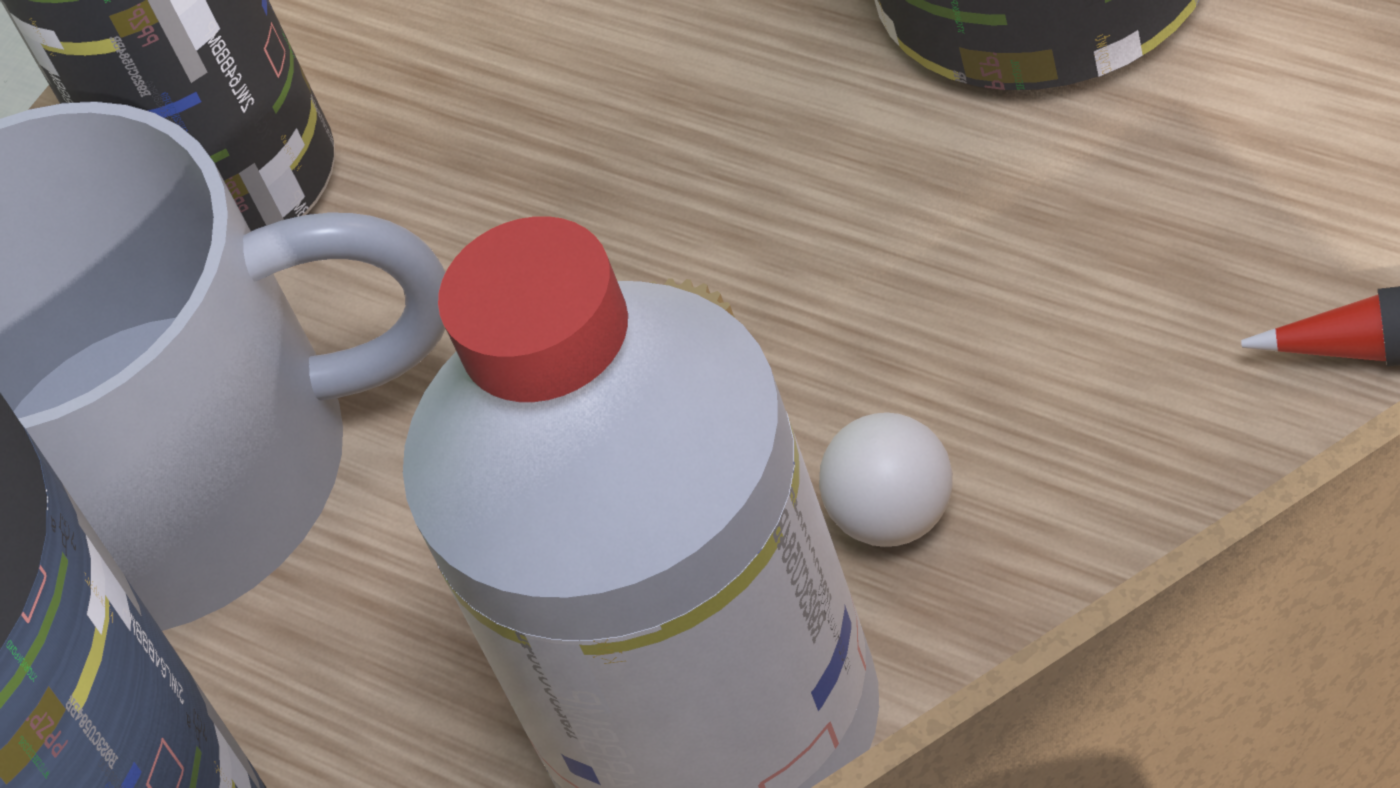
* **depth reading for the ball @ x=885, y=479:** 64.1 cm
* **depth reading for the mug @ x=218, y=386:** 65.5 cm
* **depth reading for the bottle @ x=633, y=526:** 54.7 cm
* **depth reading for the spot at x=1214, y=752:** 54.1 cm
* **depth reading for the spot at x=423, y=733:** 66.1 cm
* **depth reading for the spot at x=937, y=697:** 63.8 cm
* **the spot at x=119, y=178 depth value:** 70.0 cm
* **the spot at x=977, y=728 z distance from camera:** 49.6 cm
